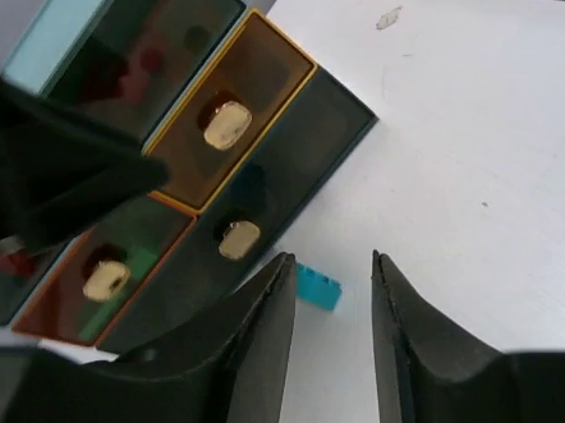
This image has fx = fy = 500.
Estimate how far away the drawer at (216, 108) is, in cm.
40.8
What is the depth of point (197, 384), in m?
0.063
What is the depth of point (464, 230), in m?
0.356
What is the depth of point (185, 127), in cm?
38.5
